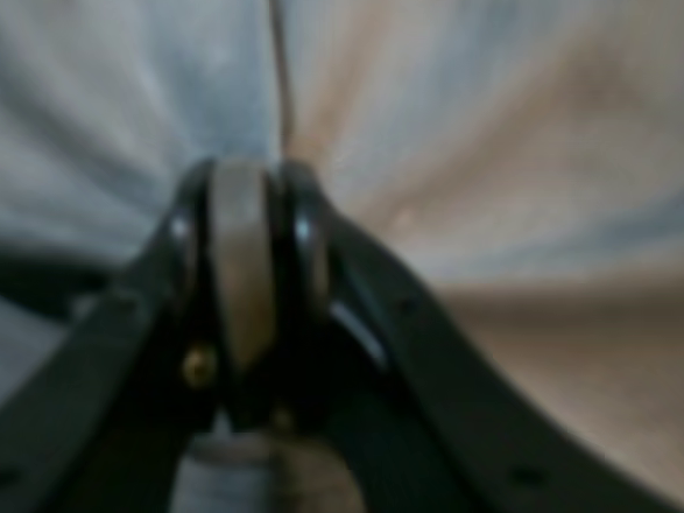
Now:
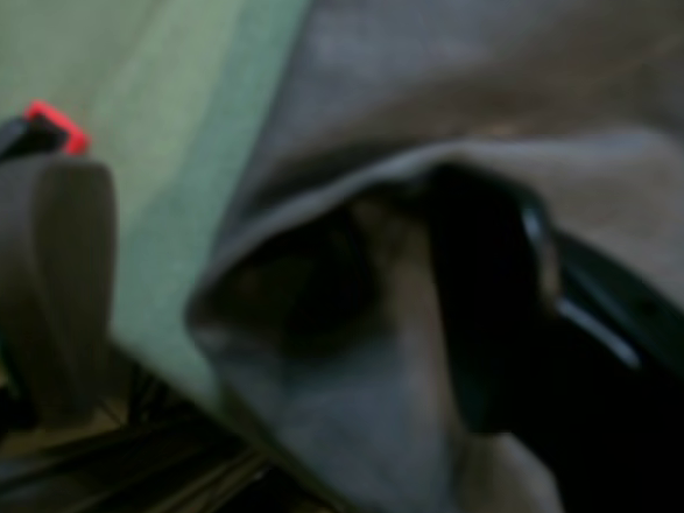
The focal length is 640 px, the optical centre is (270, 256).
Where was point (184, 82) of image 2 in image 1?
out of view
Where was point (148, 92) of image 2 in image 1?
out of view
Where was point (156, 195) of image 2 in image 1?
out of view
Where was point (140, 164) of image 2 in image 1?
out of view
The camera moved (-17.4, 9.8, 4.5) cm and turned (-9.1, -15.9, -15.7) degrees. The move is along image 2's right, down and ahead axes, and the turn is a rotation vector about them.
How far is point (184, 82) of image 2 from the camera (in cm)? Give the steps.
Match in image 1: out of view, so can't triangulate
Estimated depth: about 15.6 cm
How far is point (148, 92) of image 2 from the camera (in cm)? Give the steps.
Match in image 1: out of view, so can't triangulate
Estimated depth: about 15.8 cm
